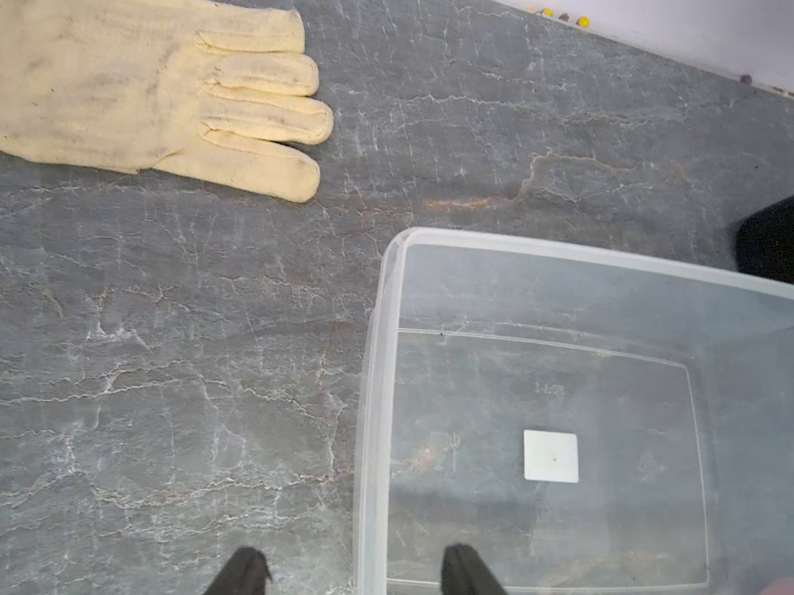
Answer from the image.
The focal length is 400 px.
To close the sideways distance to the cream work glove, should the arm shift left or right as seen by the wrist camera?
left

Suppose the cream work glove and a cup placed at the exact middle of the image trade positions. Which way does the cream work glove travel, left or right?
right

